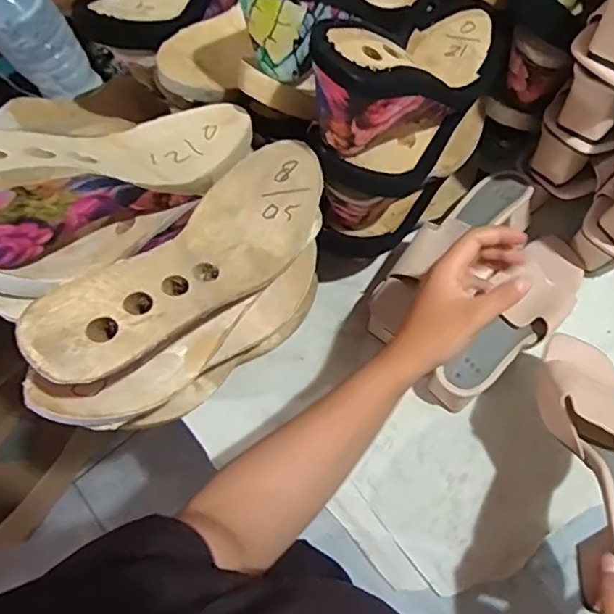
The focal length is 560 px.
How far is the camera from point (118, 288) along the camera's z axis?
0.360 metres

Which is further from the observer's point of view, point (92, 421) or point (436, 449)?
point (436, 449)

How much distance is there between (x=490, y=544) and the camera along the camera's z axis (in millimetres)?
524

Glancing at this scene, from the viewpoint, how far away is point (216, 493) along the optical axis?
0.420m

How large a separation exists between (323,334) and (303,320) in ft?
0.091

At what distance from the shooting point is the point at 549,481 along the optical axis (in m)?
0.546

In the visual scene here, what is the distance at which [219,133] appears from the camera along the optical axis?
467mm

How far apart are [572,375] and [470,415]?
0.153m

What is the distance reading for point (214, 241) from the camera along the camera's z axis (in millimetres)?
420

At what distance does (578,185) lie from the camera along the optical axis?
575 millimetres

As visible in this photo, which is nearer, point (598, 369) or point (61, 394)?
point (61, 394)

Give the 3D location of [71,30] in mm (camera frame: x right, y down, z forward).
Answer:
(-286, -345, 739)

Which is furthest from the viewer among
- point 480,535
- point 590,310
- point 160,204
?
point 590,310

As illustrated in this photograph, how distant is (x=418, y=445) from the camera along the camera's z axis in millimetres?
579

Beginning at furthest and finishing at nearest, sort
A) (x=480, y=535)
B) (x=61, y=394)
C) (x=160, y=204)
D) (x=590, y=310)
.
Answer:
(x=590, y=310) → (x=480, y=535) → (x=160, y=204) → (x=61, y=394)

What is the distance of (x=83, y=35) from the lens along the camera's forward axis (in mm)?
771

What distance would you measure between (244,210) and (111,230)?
0.119 meters

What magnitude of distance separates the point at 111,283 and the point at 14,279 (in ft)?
0.414

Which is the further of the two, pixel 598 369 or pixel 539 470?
pixel 539 470

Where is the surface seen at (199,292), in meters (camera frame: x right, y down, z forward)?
(-0.068, -0.010, 0.382)

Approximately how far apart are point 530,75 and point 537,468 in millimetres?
397

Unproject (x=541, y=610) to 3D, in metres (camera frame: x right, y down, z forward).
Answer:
(0.225, 0.290, 0.508)

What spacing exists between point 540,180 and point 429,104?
22.6cm
